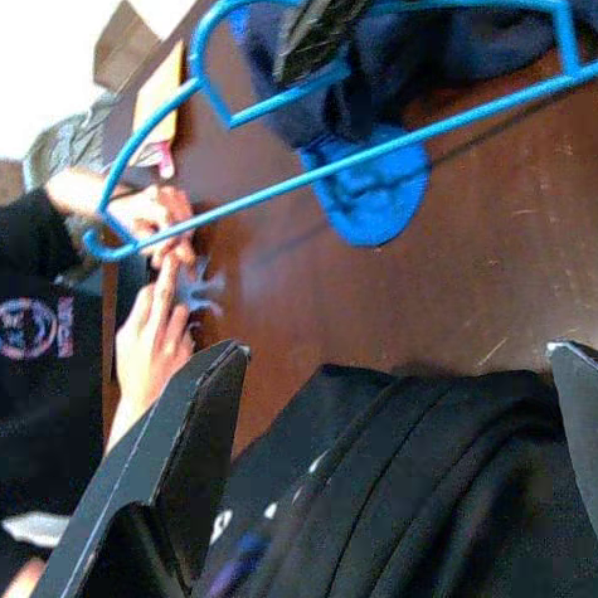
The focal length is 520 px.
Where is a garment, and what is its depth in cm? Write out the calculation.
Pixel: (25, 336)
Endpoints: (25, 195), (25, 558)
Size in pixels = 558 - 195 = 363 px
Actual size ≈ 43.9 cm
Depth = focal length * actual size / size in pixels = 520 * 43.9 / 363 = 62.9 cm
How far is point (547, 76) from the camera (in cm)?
26.9
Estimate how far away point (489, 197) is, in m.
0.287
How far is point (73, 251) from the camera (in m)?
0.705
